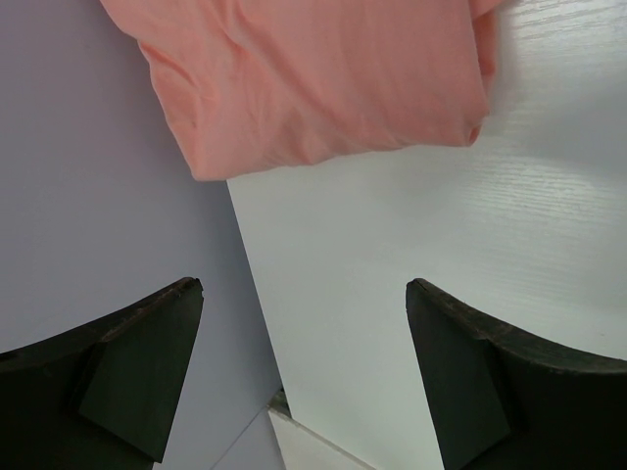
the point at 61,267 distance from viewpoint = 283mm
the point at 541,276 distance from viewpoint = 203mm
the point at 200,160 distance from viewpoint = 294mm
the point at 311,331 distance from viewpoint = 363mm
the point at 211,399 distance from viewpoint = 421mm
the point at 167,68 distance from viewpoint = 267mm
